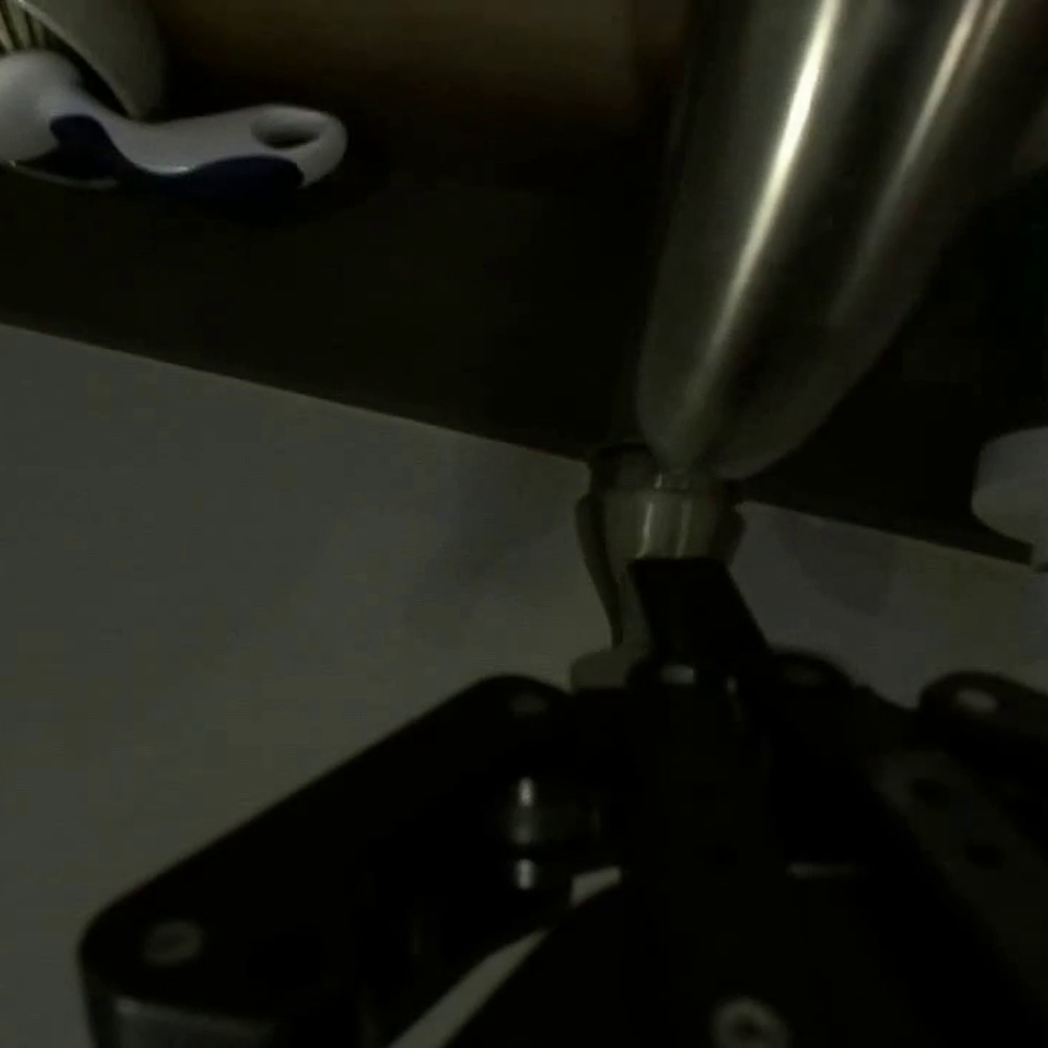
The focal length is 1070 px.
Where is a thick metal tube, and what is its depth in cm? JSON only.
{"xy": [862, 99], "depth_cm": 12.0}
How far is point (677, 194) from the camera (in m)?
0.147
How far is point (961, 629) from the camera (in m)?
0.400
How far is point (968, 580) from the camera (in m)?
0.403
